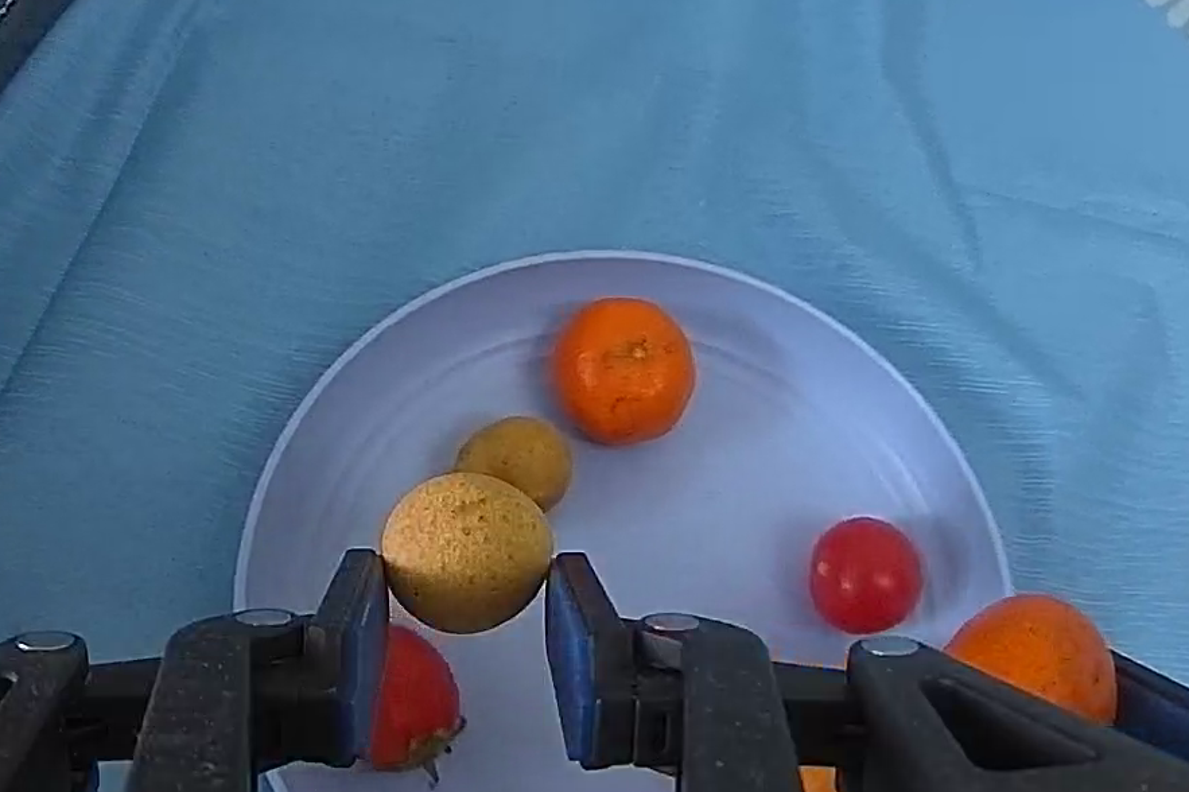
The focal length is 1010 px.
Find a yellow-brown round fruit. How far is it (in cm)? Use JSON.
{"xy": [525, 451], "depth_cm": 24.3}
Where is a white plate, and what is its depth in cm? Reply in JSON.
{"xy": [803, 433], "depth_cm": 26.8}
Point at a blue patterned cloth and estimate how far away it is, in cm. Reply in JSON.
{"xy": [982, 19], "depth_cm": 38.4}
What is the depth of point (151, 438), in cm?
25.6
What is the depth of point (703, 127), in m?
0.326
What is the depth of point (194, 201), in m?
0.299
